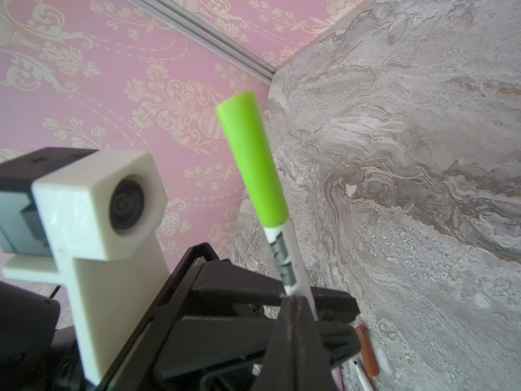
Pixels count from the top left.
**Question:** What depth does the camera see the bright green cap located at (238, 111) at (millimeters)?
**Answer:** 66 mm

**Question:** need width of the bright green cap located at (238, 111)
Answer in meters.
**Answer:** 0.011 m

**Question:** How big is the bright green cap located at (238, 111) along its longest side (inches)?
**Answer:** 1.6 in

